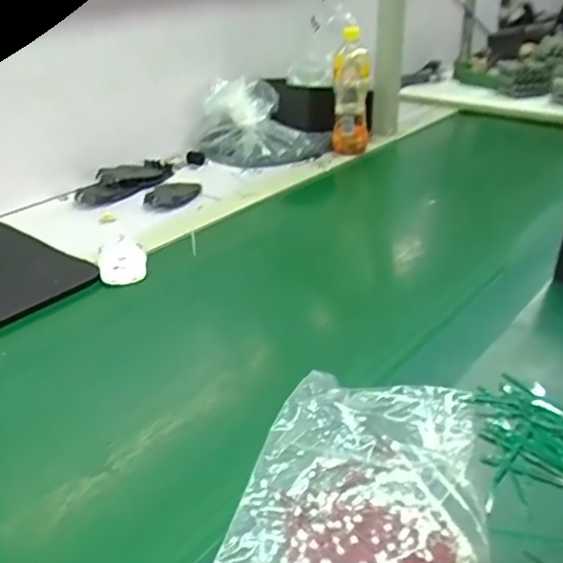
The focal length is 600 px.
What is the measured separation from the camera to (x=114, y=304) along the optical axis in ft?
2.445

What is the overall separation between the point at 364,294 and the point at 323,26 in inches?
23.53

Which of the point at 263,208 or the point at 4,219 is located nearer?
the point at 4,219

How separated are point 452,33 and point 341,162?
2.792 ft

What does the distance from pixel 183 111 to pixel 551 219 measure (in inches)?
27.35

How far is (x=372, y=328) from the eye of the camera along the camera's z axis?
138.7cm

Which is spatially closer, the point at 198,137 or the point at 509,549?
the point at 509,549

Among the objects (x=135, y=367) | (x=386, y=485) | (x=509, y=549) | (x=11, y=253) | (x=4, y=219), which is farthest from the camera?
(x=4, y=219)

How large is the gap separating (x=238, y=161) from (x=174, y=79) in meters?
0.195

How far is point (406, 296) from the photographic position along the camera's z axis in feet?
4.577

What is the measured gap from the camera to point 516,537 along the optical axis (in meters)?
0.412

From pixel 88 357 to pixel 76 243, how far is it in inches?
8.49

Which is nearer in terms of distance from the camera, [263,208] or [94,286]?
[94,286]

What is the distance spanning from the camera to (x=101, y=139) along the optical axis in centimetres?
106.9

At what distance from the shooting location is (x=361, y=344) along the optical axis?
1.407 metres

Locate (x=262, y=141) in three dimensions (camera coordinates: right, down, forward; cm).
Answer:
(-3.5, -26.1, 113.1)

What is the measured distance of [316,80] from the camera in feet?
3.958

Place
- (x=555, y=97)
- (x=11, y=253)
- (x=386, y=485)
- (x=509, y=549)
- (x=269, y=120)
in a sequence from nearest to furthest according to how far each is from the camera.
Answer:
(x=509, y=549)
(x=386, y=485)
(x=11, y=253)
(x=269, y=120)
(x=555, y=97)

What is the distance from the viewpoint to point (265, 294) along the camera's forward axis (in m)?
1.317

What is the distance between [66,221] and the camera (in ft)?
3.062

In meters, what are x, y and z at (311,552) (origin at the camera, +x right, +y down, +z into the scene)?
(0.020, 0.177, 0.394)

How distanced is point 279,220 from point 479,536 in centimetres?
90.4

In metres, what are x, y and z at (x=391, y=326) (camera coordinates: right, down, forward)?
(0.254, 0.104, 1.387)
